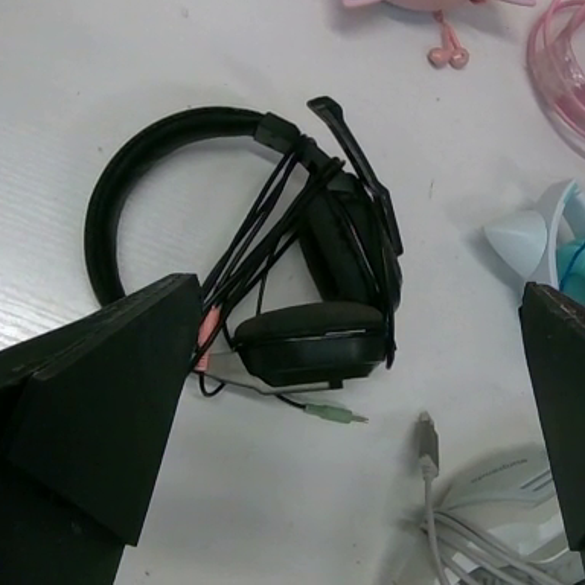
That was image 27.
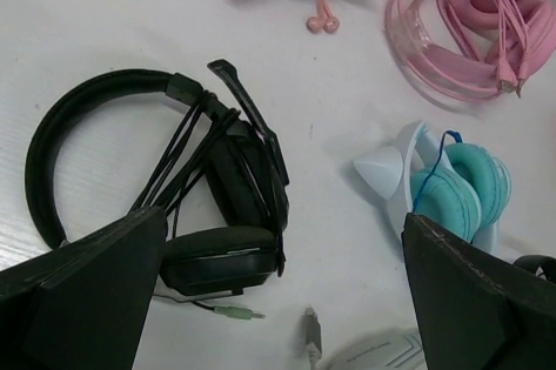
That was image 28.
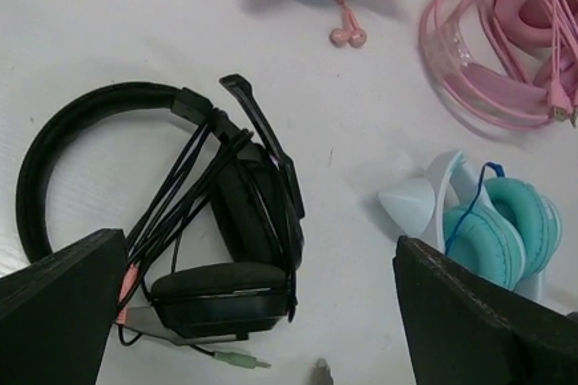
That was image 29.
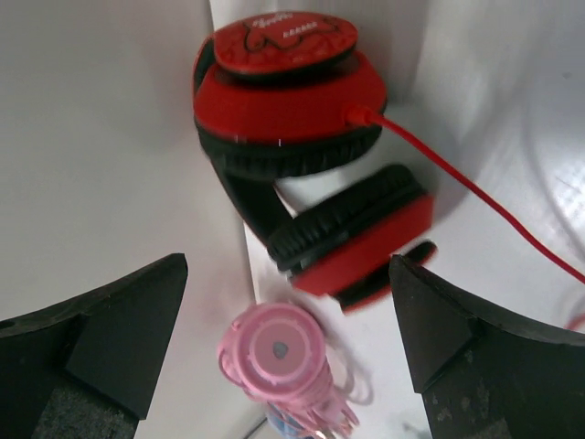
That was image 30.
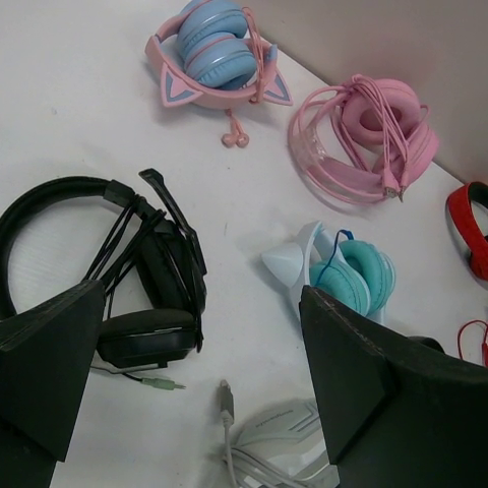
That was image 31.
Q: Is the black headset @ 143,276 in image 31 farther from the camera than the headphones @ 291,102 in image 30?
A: yes
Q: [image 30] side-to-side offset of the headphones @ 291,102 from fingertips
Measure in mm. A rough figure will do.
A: right: 2
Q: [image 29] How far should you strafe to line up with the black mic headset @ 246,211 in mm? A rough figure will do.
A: left: 15
